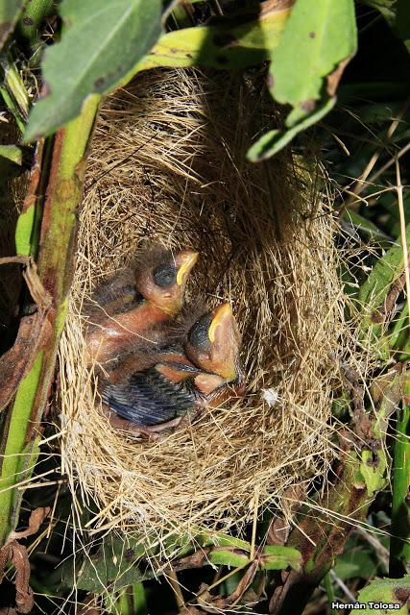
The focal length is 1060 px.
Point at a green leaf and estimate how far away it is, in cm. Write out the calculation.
Location: (285, 136)
Edge pixels: (248, 159), (335, 102)
Size in pixels = √((335 − 248)² + (159 − 102)²) = 104 px
True size ≈ 2.9 cm
Distance from the camera = focal length × true size / size in pixels = 1060 × 2.9 / 104 = 29.6 cm
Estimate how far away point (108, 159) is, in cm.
43.9
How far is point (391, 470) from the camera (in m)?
0.423
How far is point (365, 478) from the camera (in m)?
0.412
